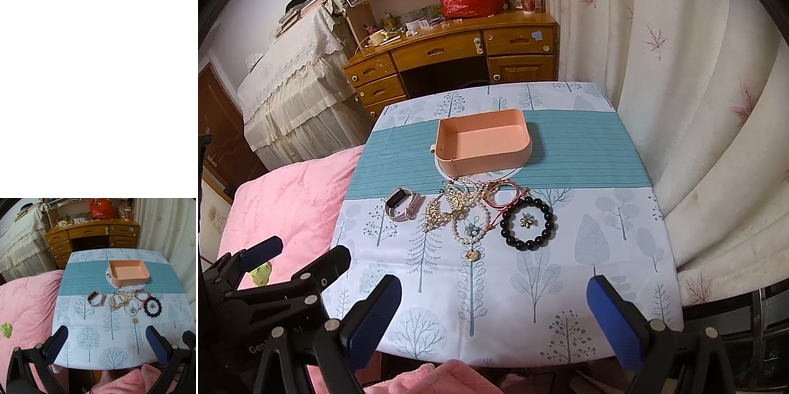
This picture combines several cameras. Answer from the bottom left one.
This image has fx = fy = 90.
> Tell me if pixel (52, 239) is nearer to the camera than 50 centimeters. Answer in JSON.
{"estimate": false}
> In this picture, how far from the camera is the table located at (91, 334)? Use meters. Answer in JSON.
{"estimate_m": 0.309}
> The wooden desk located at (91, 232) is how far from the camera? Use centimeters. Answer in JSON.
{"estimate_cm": 91.2}
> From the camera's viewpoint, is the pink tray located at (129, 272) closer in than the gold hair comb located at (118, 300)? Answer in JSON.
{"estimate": false}
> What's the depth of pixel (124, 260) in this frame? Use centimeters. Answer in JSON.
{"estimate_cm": 42.5}
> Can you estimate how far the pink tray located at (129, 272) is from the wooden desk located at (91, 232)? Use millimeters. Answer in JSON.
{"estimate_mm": 825}
